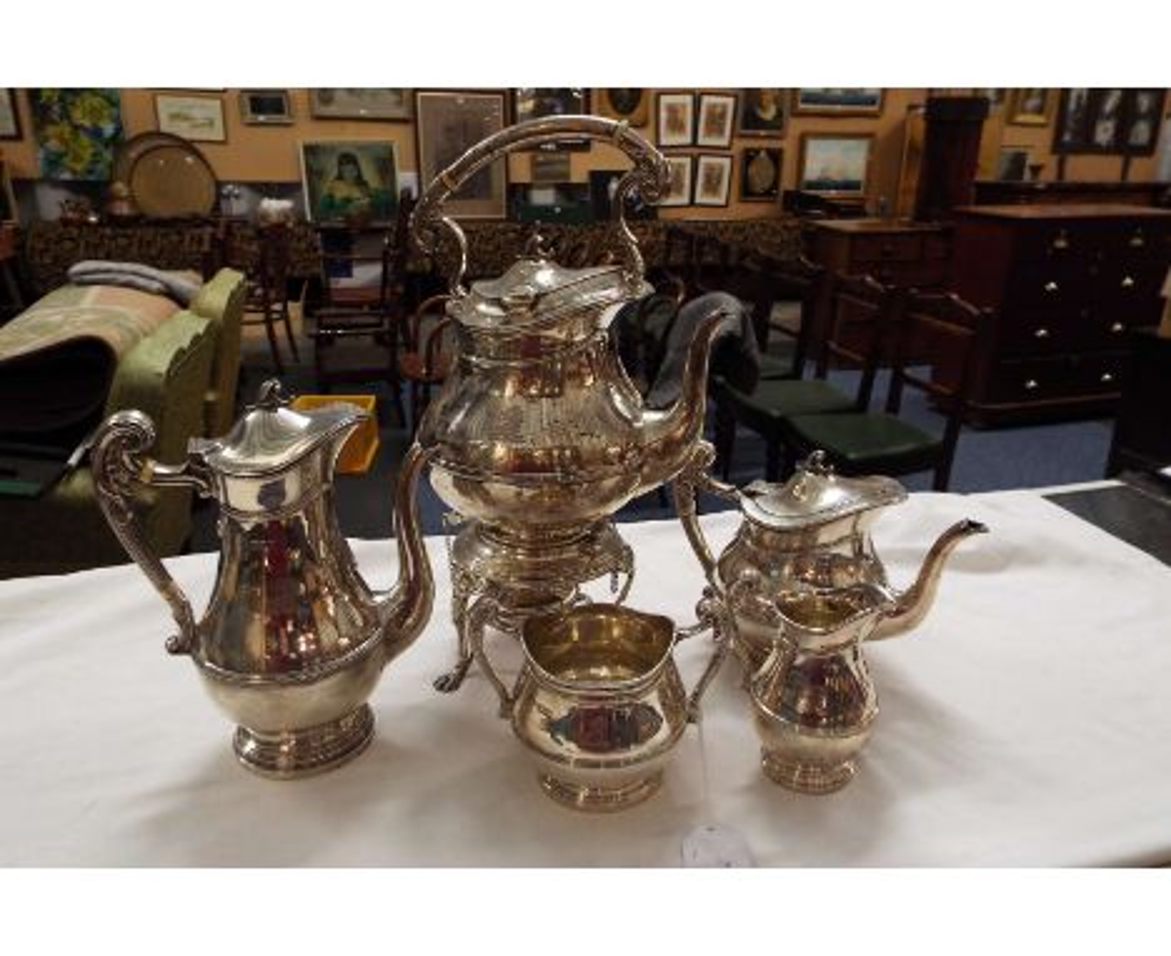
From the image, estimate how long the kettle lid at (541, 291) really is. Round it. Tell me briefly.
Roughly 12cm at its longest.

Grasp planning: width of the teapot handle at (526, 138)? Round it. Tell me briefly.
About 17cm across.

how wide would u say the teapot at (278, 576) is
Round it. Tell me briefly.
19cm wide.

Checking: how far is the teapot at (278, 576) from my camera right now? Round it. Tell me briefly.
71cm.

